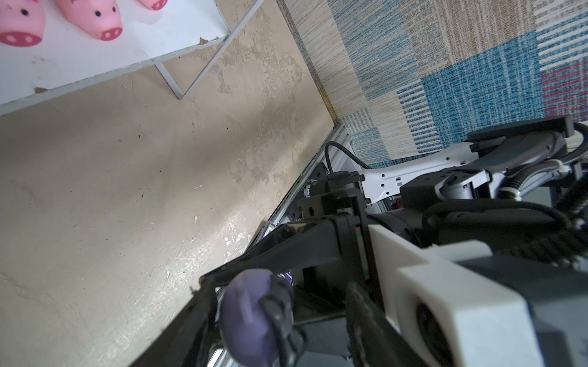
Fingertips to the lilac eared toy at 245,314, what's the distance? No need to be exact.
Looks like 0.02 m.
